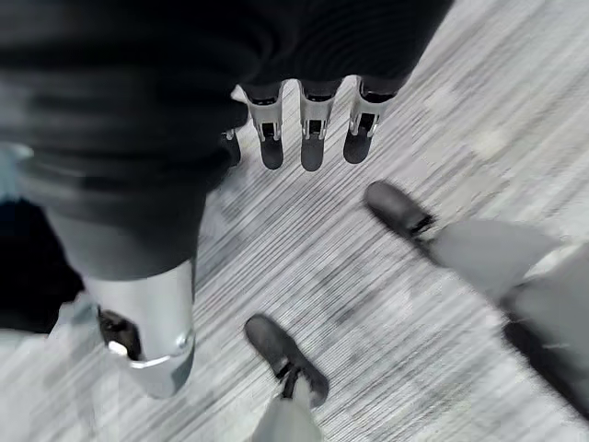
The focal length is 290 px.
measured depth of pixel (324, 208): 50.4 centimetres
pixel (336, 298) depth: 49.4 centimetres
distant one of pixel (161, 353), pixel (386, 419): pixel (386, 419)
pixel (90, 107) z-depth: 4.6 centimetres
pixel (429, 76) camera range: 48.8 centimetres
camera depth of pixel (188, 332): 10.8 centimetres
